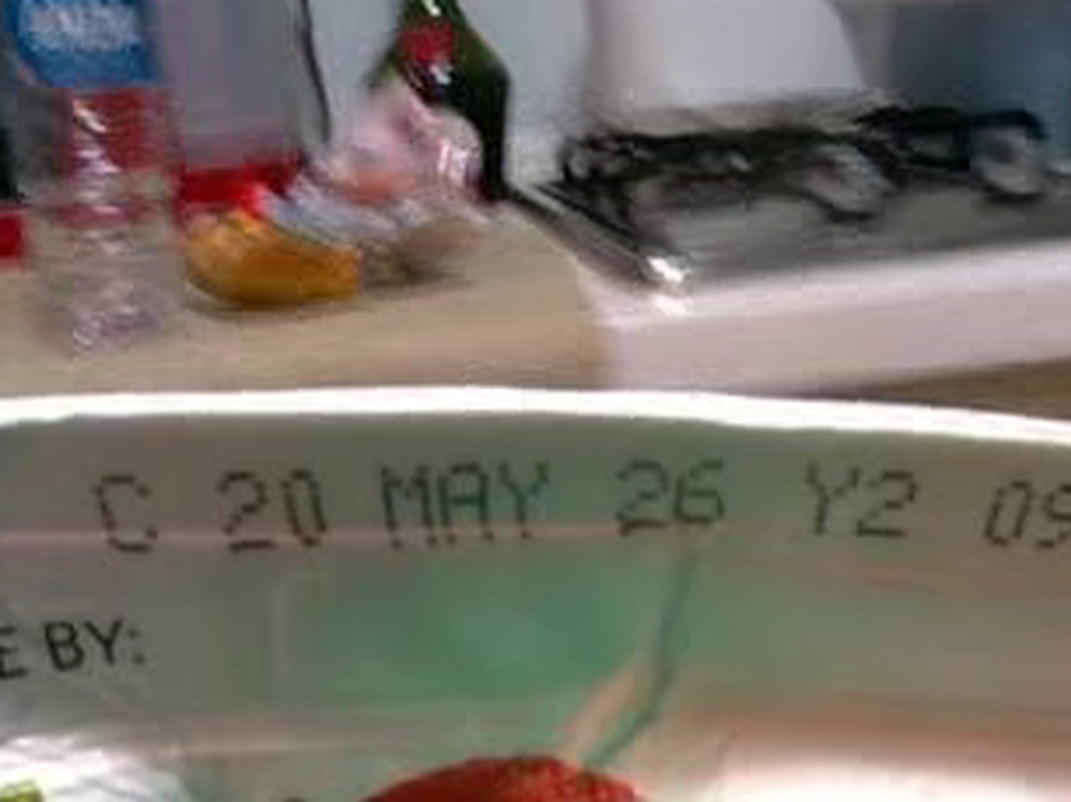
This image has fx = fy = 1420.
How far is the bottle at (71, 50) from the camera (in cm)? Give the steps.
Actual span ≈ 5.5 cm
Opposite edges: (7, 61), (155, 37)
Span in the image = √((155 - 7)² + (61 - 37)²) = 150 px
Depth = focal length × actual span / span in the image = 1420 × 5.5 / 150 = 52.1 cm
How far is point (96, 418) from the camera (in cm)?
6.1
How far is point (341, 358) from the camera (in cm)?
51.2
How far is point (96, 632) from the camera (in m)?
0.07
